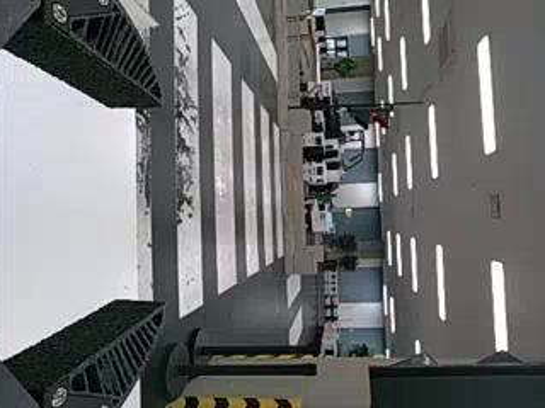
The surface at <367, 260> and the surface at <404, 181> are 4.61m apart.
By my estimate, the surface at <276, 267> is 5.87m from the camera.
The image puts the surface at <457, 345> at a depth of 5.27m.
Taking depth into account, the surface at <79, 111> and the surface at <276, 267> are 5.49m apart.
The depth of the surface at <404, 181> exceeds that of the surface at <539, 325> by 6.11m.
